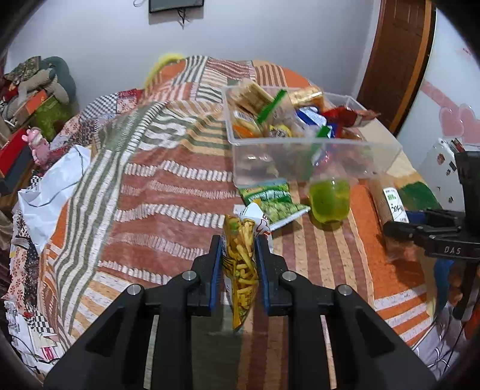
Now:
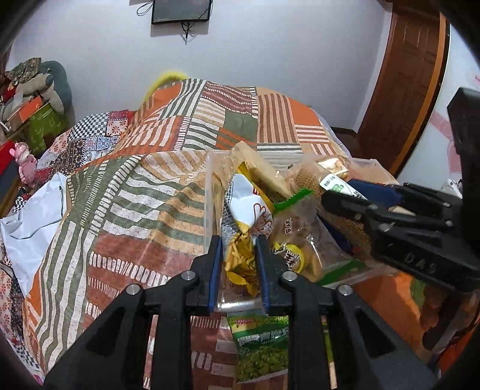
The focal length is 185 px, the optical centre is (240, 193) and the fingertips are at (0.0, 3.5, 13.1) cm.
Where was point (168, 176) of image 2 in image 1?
[188, 115]
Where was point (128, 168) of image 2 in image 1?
[157, 108]
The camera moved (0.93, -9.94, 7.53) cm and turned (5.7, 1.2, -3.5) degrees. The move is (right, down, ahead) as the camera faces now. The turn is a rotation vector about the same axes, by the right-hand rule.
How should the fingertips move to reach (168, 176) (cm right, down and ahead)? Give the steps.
Same point in image 1: (188, 115)
Lens distortion: too large to triangulate
Depth by eye ≈ 26.3 cm
Right of the camera ≈ -10.8 cm
Down from the camera ≈ -2.7 cm
Offset = (right, down, depth) − fingertips = (-10.8, -2.7, 26.3) − (0.0, 3.5, 13.1) = (-10.8, -6.2, 13.2) cm
Between the fingers? no
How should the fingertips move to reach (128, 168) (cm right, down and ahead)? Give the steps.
Same point in image 1: (157, 108)
Lens distortion: too large to triangulate
Depth by eye ≈ 22.5 cm
Right of the camera ≈ -15.9 cm
Down from the camera ≈ -3.6 cm
Offset = (right, down, depth) − fingertips = (-15.9, -3.6, 22.5) − (0.0, 3.5, 13.1) = (-15.9, -7.1, 9.4) cm
Between the fingers? no
